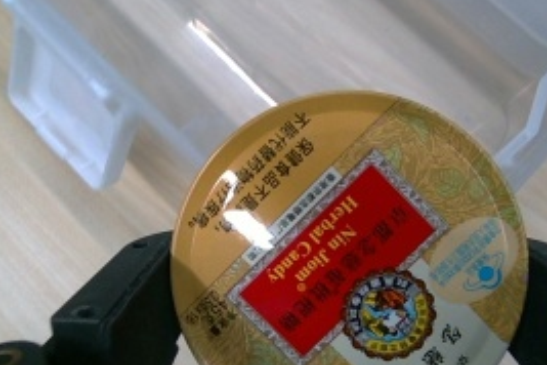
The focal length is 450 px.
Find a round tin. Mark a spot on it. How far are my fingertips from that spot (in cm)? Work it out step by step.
Where the fingertips would meet: at (331, 251), depth ~ 11.2 cm
Round tin: at (349, 263), depth ~ 8.2 cm
Forward = object depth - fingertip depth = 8.2 - 11.2 = -3.0 cm
Right of the fingertips ~ 0.1 cm
Down from the fingertips ~ 0.0 cm
Distance = sqrt(forward**2 + right**2 + down**2) = sqrt((-3.0)**2 + 0.1**2 + 0.0**2) = 3.0 cm
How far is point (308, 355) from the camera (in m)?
0.08
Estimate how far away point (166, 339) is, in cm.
8.7
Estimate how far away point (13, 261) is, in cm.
24.3
